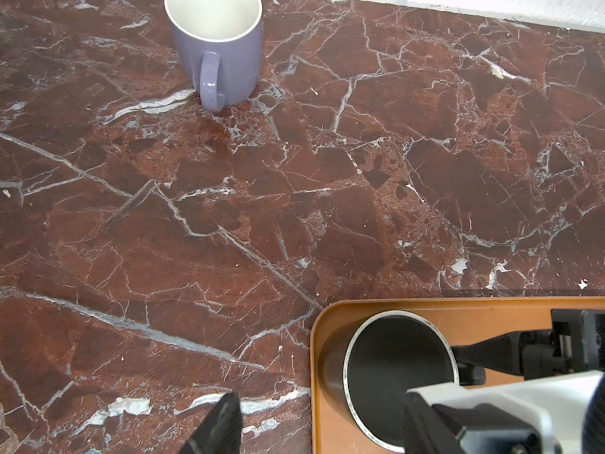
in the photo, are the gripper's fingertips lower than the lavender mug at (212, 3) yes
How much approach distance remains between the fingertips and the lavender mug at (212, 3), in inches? approx. 12.9in
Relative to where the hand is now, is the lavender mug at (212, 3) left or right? left
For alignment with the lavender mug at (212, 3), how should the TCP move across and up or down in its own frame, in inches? left: 4.3in and up: 5.4in
